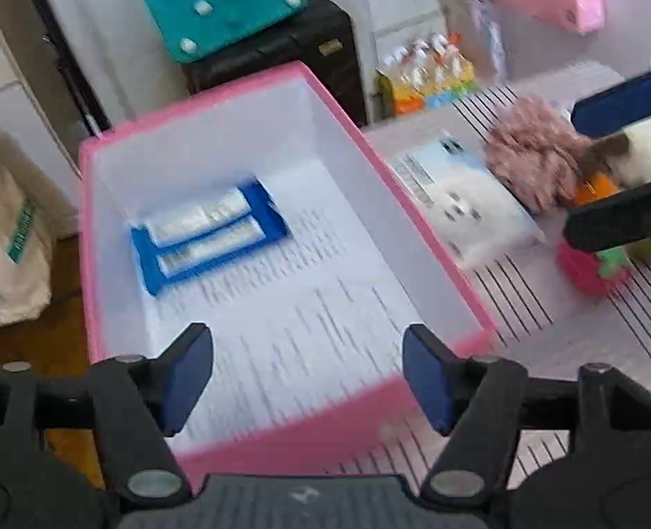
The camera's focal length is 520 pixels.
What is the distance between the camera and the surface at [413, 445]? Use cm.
32.0
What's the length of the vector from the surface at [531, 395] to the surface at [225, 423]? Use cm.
28.3
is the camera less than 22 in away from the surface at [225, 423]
Yes.
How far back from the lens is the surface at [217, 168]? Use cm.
45.4
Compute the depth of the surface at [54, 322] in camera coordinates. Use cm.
124.8
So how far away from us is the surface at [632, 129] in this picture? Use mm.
373
